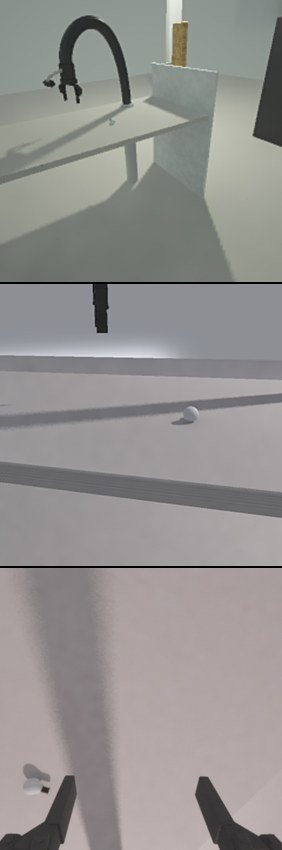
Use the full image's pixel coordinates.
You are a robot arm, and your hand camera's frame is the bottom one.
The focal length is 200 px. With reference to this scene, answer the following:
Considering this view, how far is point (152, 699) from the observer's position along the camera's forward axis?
0.866 feet

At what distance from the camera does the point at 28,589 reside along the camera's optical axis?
196 millimetres

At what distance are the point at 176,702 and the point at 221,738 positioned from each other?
0.316ft

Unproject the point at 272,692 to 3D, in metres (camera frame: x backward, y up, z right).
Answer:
(-0.278, 0.022, 0.176)

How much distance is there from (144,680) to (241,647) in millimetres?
124

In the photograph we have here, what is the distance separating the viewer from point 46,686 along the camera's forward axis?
241mm

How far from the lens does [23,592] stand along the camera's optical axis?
0.197 metres

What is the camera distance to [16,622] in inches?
8.16

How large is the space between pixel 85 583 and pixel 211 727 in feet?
0.792

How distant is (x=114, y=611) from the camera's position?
215 millimetres

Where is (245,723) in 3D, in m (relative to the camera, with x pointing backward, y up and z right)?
(-0.296, -0.021, 0.151)

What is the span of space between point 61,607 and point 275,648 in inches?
10.10

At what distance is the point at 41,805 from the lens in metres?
0.326

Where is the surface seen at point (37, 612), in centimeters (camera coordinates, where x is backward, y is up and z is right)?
(-20.6, 10.4, -11.3)

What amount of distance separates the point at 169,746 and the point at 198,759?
55mm

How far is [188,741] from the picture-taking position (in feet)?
0.982

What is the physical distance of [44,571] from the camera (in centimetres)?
19.2
